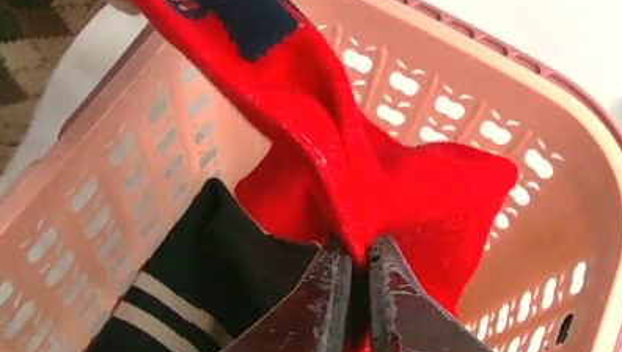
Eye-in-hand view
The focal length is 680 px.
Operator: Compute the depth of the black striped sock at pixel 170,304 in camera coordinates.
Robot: Around 332 mm.
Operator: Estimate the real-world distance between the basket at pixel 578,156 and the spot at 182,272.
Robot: Around 194 mm, point to point.
